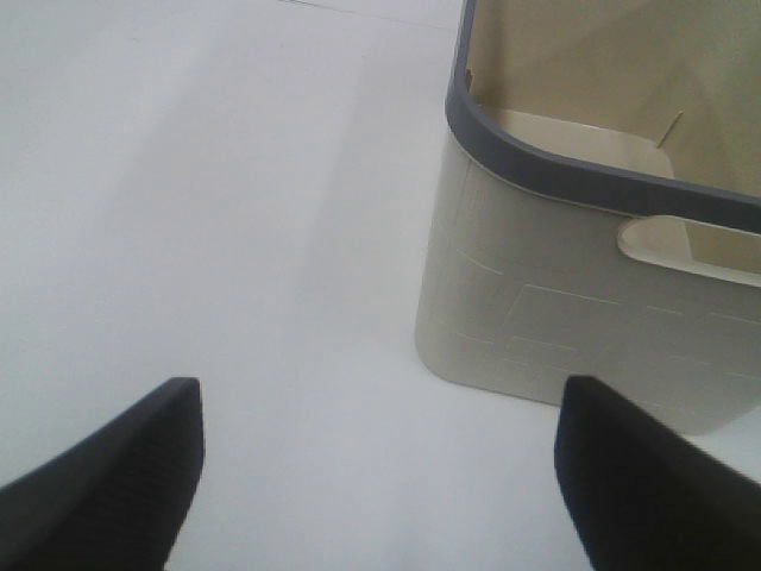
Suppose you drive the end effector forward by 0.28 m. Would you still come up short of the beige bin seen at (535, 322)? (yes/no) no
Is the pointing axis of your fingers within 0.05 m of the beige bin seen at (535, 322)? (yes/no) no
